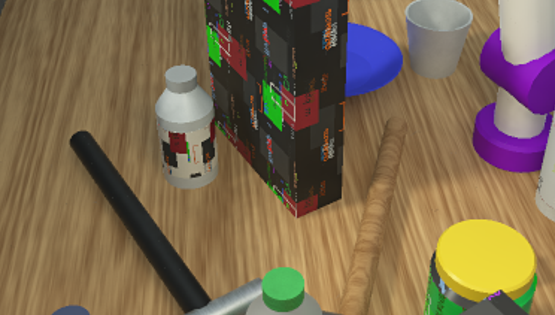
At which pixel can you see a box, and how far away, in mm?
(276, 41), 688 mm

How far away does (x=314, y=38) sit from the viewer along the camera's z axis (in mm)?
666

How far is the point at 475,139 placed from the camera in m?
0.85

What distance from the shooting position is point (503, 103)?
812mm

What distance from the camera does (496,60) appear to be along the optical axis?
79.0cm

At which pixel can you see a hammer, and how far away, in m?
[166, 264], 0.718 m
